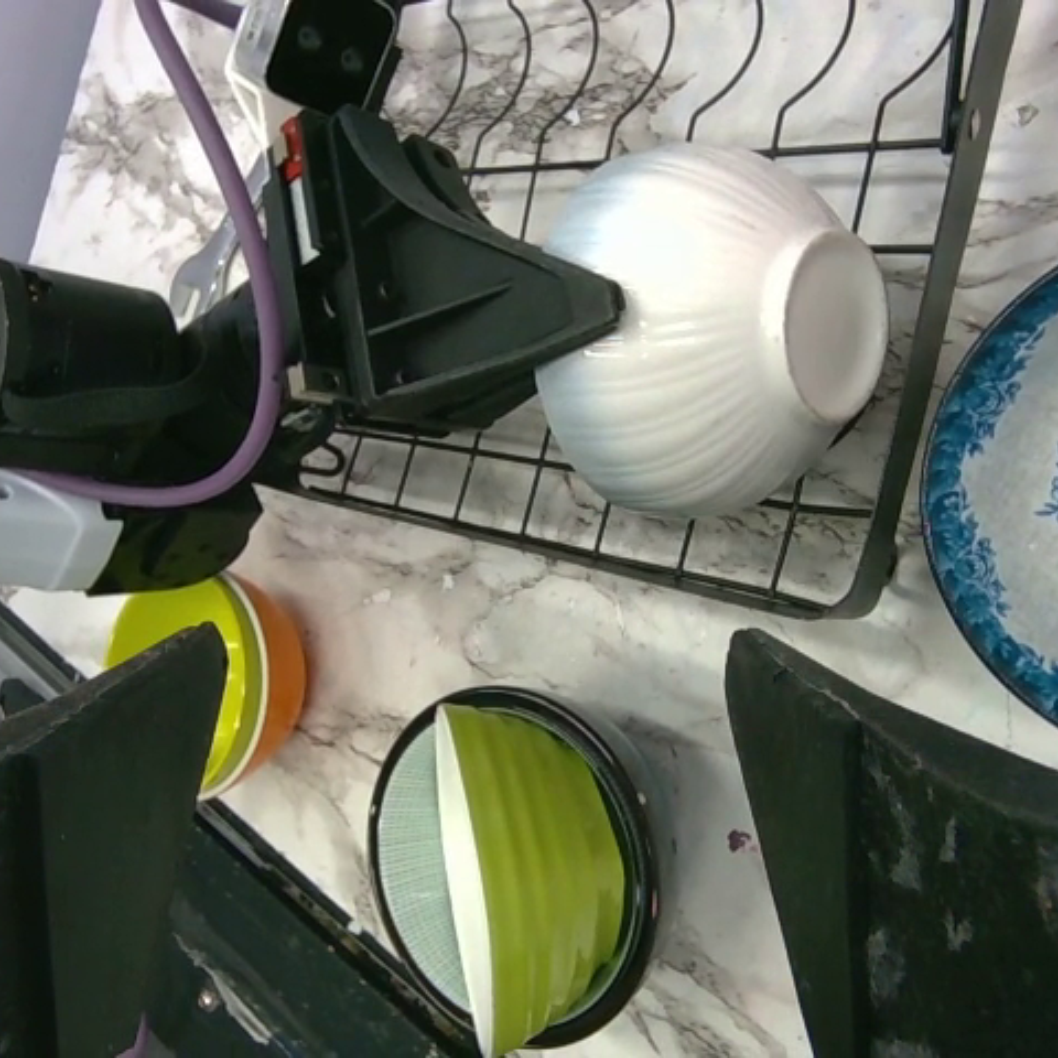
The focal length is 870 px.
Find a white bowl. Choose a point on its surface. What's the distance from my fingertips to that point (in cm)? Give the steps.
Where the fingertips would meet: pixel (468, 648), depth ~ 14.9 cm
White bowl: pixel (748, 347), depth ~ 23.3 cm
Forward = object depth - fingertip depth = 23.3 - 14.9 = 8.4 cm
Right of the fingertips ~ 7.2 cm
Down from the fingertips ~ -7.0 cm
Total distance = sqrt(forward**2 + right**2 + down**2) = sqrt(8.4**2 + 7.2**2 + (-7.0)**2) = 13.1 cm
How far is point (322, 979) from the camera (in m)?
0.437
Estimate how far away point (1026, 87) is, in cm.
29.3
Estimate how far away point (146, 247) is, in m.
0.580
